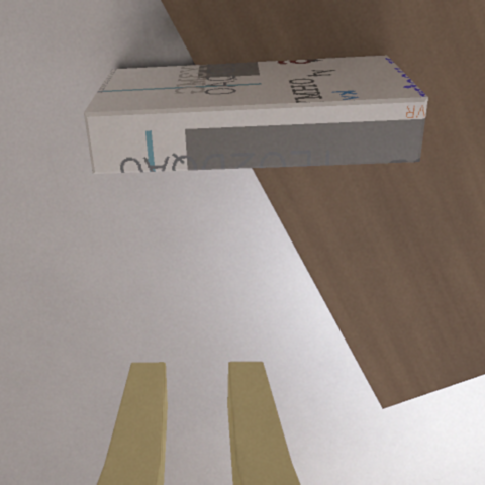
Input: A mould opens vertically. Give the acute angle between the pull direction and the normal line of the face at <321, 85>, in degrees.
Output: Approximately 90°.
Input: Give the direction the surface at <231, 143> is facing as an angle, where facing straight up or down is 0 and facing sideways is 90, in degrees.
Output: Approximately 0°.
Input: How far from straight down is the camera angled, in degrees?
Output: Approximately 29°.
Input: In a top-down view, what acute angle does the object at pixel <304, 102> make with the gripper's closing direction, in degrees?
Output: Approximately 3°.
